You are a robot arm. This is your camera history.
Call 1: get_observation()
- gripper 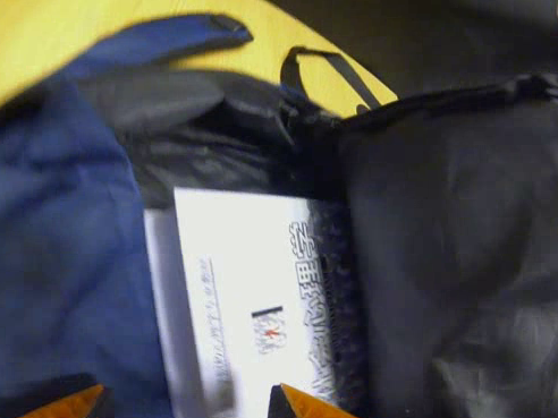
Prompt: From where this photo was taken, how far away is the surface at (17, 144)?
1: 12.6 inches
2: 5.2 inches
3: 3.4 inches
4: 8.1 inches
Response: 2

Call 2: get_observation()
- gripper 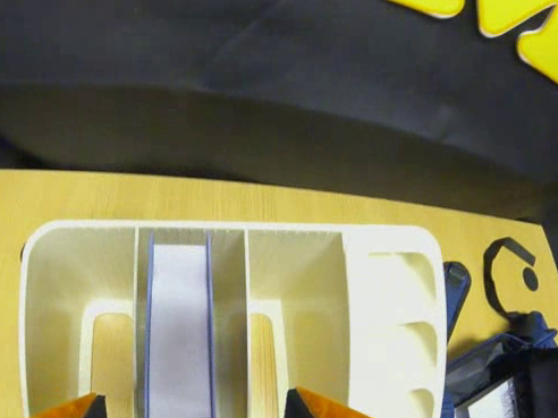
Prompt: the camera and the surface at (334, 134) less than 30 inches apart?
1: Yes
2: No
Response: 1

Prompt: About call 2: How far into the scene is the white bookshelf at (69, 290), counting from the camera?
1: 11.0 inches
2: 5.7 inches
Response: 1

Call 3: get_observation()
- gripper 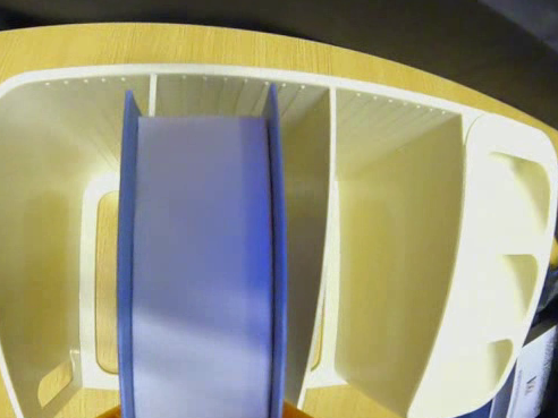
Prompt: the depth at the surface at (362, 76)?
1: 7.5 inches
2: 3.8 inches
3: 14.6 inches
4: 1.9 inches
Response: 3

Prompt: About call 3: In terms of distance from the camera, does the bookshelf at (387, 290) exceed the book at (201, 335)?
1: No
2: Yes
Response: 2

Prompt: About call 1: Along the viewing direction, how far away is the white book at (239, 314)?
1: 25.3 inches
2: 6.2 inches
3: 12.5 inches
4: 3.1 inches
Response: 2

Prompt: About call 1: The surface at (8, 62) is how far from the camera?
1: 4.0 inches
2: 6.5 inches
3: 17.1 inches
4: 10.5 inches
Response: 2

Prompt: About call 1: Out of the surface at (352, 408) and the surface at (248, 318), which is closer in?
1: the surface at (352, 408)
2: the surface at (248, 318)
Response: 2

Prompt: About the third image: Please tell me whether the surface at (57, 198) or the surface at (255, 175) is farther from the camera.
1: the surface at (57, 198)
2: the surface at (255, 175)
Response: 1

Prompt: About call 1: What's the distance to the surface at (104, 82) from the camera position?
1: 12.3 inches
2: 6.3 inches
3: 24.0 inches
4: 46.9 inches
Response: 2

